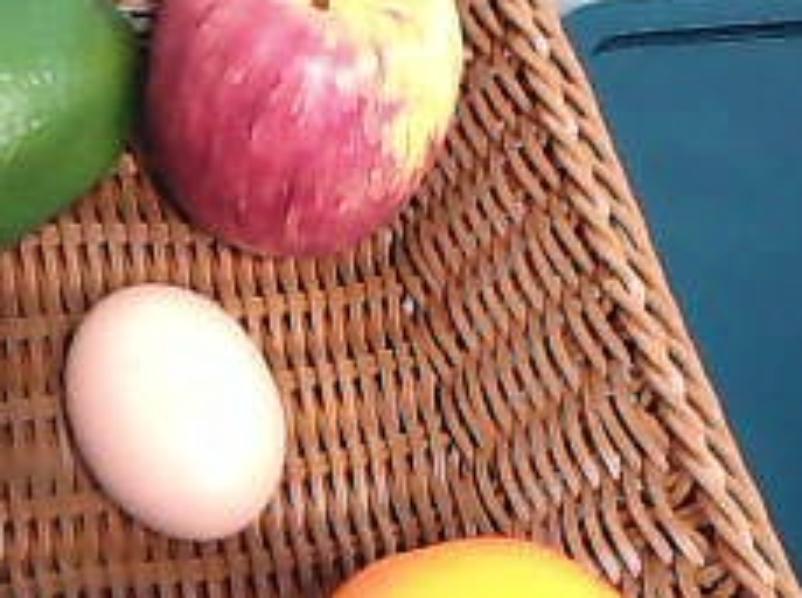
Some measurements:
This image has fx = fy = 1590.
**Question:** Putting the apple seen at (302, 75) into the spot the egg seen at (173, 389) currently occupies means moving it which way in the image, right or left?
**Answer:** left

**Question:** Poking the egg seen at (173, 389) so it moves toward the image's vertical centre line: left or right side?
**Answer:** left

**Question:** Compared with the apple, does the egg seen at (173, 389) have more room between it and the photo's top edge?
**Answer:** yes

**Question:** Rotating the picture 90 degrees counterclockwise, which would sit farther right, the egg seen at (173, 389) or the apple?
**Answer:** the egg

